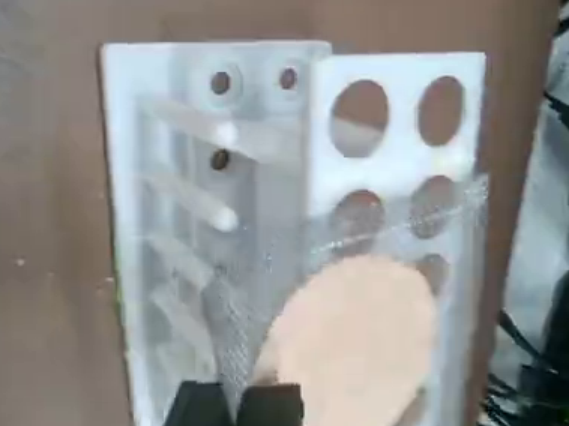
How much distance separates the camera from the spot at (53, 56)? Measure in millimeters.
212 mm.
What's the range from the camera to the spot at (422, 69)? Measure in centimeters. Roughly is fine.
18 cm.
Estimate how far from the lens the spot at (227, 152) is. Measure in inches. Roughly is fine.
10 in.
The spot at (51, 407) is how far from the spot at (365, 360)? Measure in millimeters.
147 mm.
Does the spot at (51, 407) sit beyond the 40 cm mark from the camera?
No.
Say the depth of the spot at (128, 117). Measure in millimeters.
228 mm.
